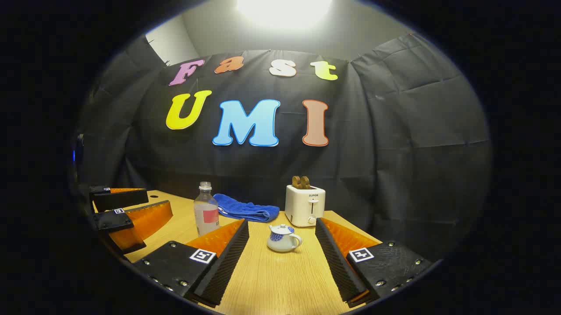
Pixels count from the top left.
(1) Tell me which of the bottle near (206, 215) and the folded blue towel near (245, 209) sits nearer to the lens.
a: the folded blue towel b: the bottle
Solution: b
(2) Estimate the distance between the camera and the surface at (327, 117).
a: 1.679 m b: 0.773 m c: 0.356 m
Solution: b
(3) How far does the white toaster near (304, 204) lie from the point of view of this shot?
a: 0.106 m b: 1.022 m c: 0.480 m d: 0.225 m
Solution: c
(4) Going by depth from the camera, is the white teapot near (282, 238) the nearer one relative to the surface at (371, 89)?
a: No b: Yes
Solution: b
